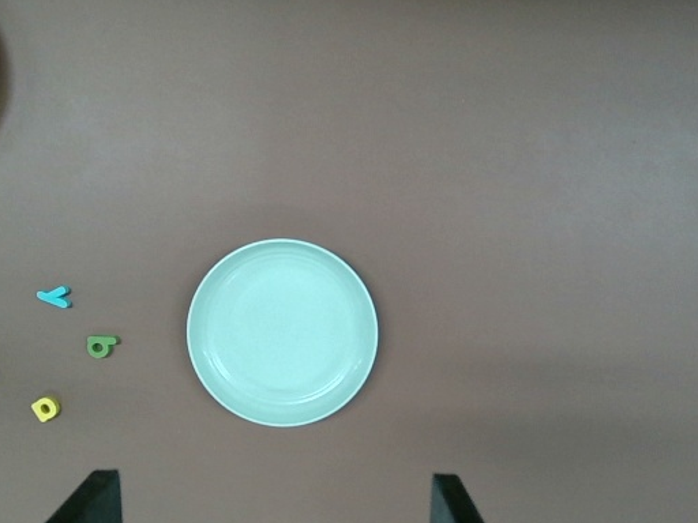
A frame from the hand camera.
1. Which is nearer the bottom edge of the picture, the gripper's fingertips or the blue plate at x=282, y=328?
the gripper's fingertips
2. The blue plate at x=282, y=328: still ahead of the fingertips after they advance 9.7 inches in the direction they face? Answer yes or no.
yes
